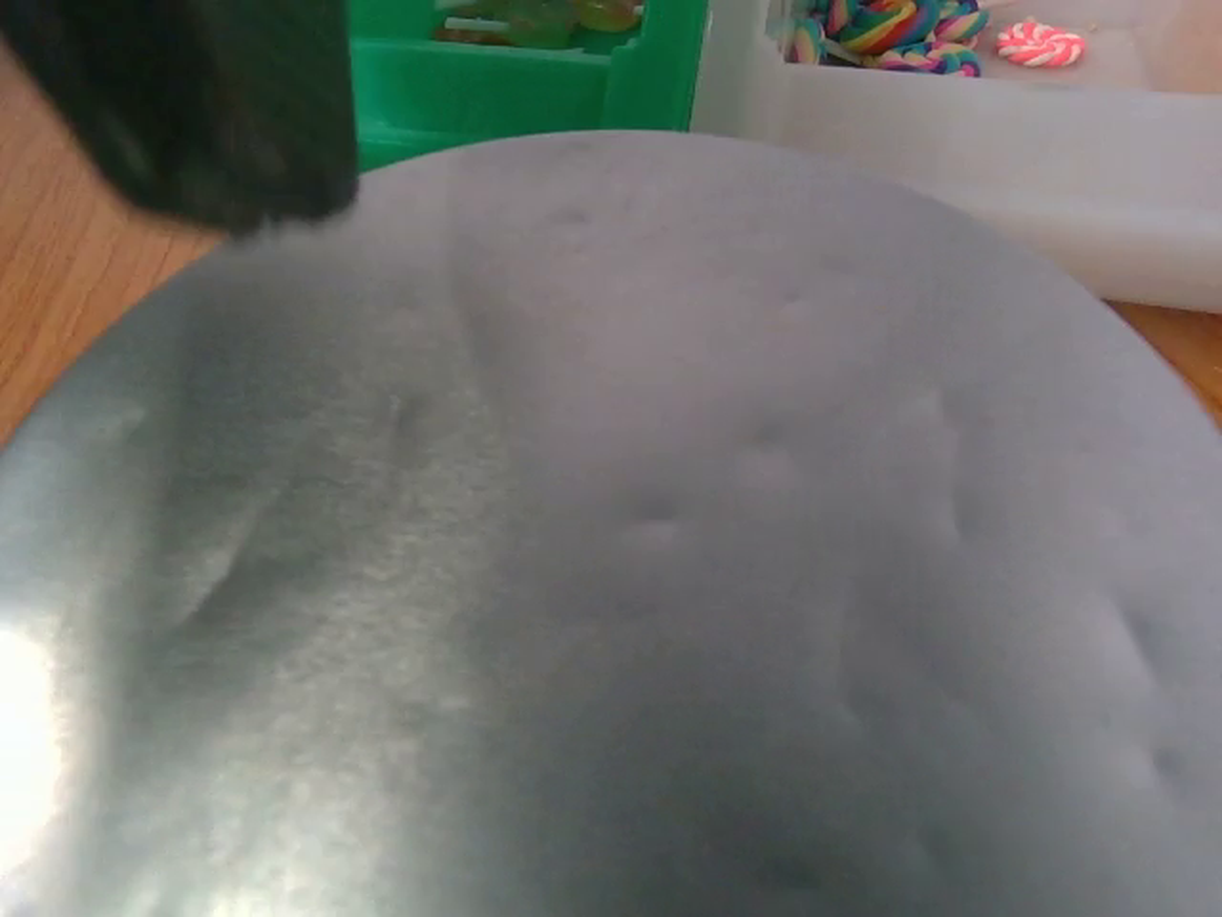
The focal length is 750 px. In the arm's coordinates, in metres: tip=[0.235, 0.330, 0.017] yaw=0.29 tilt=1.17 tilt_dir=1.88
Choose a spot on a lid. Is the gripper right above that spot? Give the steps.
Lid: at (631, 554)
Where the gripper would land: (620, 722)
Error right in the picture ~ 0.004 m
Error up in the picture ~ -0.013 m (measured parallel to the ground, though from here the point appears above the landing spot)
Picture right, in the arm's axes = (cos(yaw), sin(yaw)) = (cos(0.29), sin(0.29)) = (0.958, 0.286)
Picture up, in the arm's axes = (-sin(yaw), cos(yaw)) = (-0.286, 0.958)
Move = error right * picture right + error up * picture up = 0.004 * (0.958, 0.286) + (-0.013) * (-0.286, 0.958) = (0.008, -0.011) m
Goal = tip + move = (0.235, 0.330) + (0.008, -0.011) = (0.243, 0.319) m
Length of the move = sqrt(0.008**2 + (-0.011)**2) = 0.014 m
Lined up (within 0.02 m)? 0.014 < 0.02, so yes
